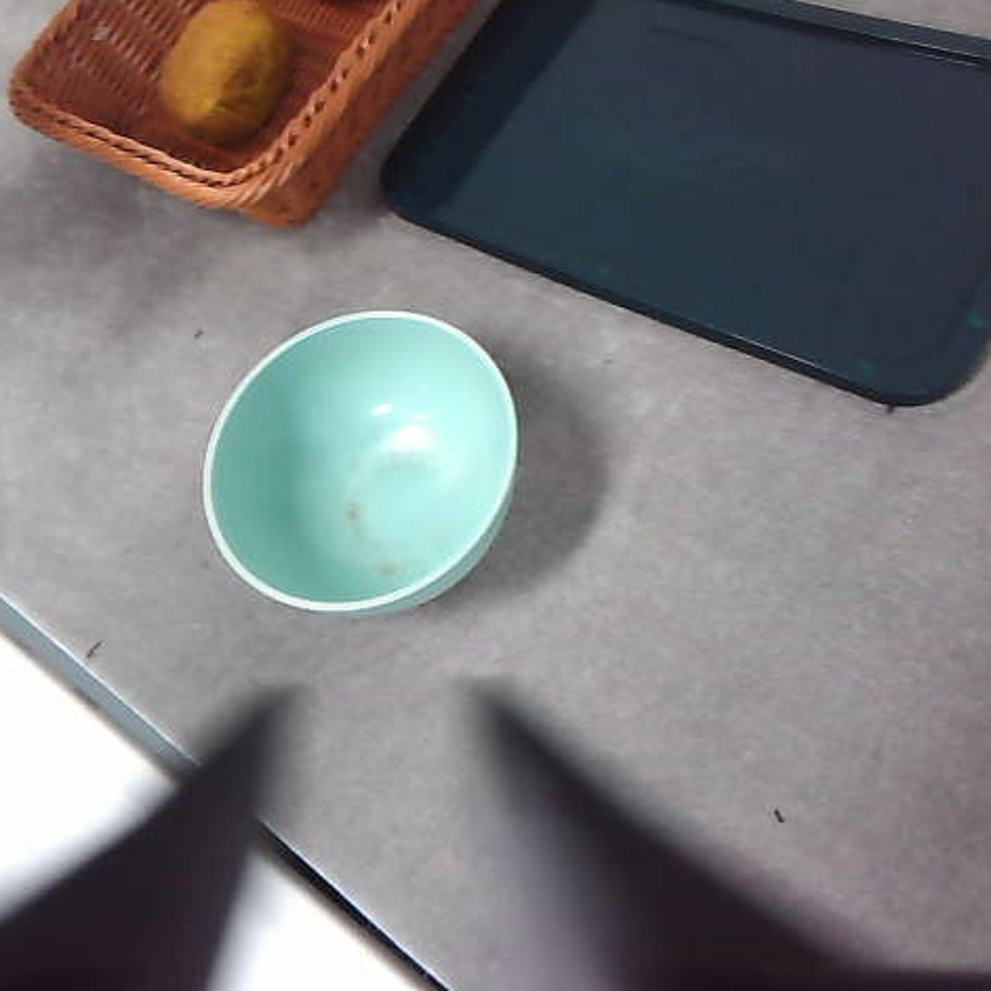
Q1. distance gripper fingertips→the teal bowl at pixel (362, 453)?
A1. 28.3 cm

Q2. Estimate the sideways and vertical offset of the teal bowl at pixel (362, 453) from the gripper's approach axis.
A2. 0.6 cm left and 6.2 cm down

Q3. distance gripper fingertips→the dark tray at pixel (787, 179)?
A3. 35.0 cm

